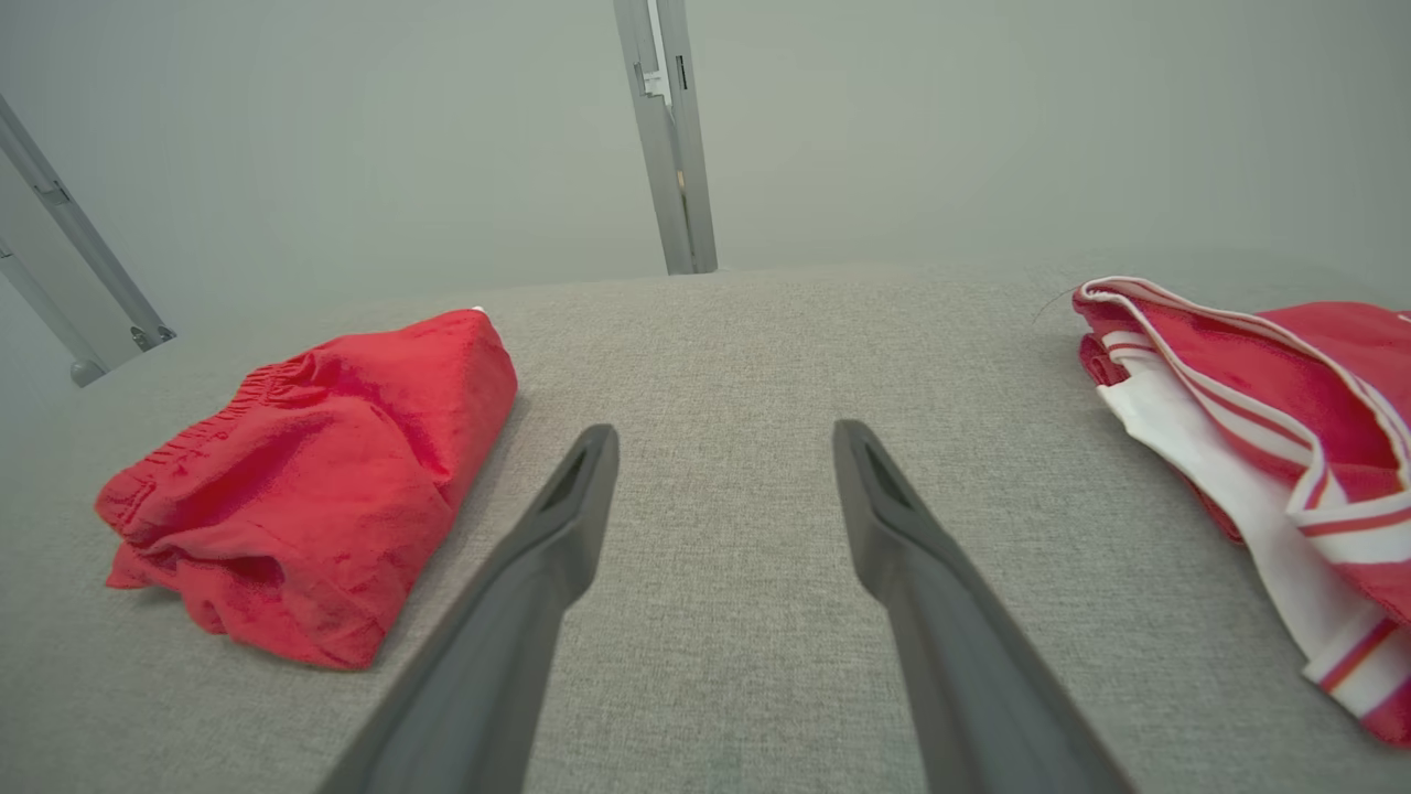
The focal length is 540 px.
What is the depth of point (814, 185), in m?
0.686
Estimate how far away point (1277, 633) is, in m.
0.161
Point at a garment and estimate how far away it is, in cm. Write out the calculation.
Position in the image: (321, 475)
Edge pixels: (213, 633), (364, 334)
Apparent span = √((364 − 213)² + (633 − 334)²) = 335 px
Real span ≈ 14.1 cm
Depth = focal length × real span / apparent span = 540 × 14.1 / 335 = 22.7 cm
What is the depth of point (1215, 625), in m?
0.166
